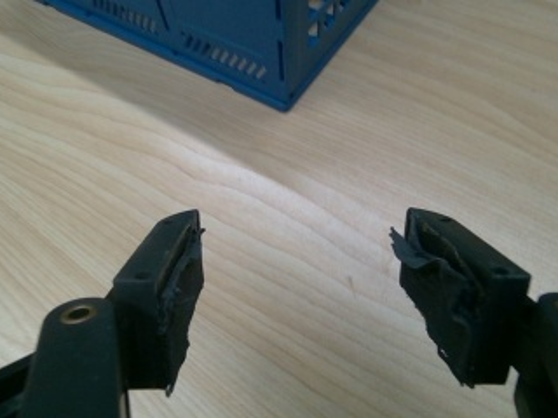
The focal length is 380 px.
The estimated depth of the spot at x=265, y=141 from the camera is 20.9 cm.
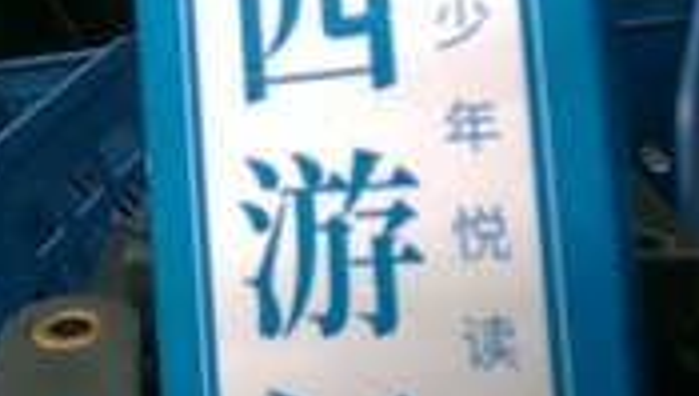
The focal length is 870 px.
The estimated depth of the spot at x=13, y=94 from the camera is 30.2 cm.
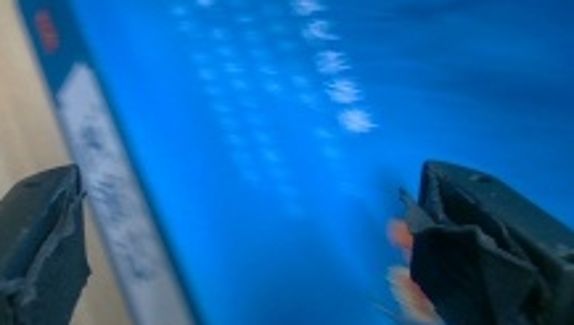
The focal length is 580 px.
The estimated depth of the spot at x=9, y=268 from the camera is 6.2 cm.
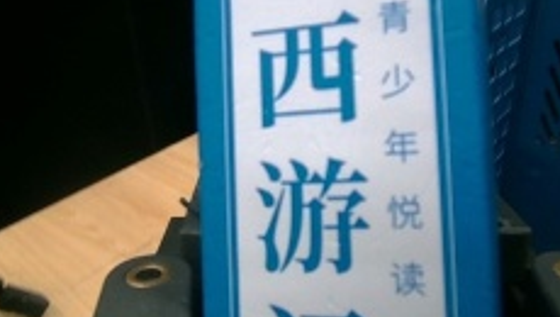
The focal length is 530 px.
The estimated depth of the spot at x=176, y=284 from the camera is 7.4 cm.
